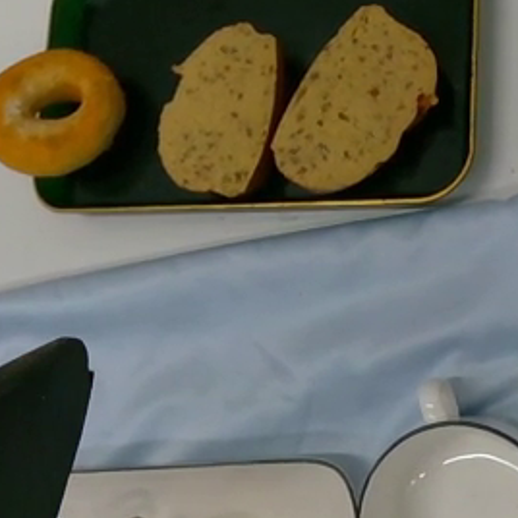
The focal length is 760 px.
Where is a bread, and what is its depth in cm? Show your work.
Pixel: (368, 84)
Opposite edges: (293, 180), (412, 33)
Apparent span = sqrt((412 - 293)**2 + (180 - 33)**2) = 189 px
True span ~ 10.9 cm
Depth = focal length * true span / apparent span = 760 * 10.9 / 189 = 43.8 cm
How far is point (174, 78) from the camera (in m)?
0.52
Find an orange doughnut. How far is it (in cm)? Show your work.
Pixel: (33, 145)
Opposite edges: (25, 61), (78, 166)
Apparent span = sqrt((78 - 25)**2 + (166 - 61)**2) = 118 px
True span ~ 8.1 cm
Depth = focal length * true span / apparent span = 760 * 8.1 / 118 = 52.2 cm
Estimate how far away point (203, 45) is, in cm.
48.5
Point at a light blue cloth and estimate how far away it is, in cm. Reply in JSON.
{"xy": [290, 345], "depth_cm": 45.6}
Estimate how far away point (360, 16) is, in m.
0.45
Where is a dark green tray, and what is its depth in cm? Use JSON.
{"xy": [136, 14], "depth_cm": 53.9}
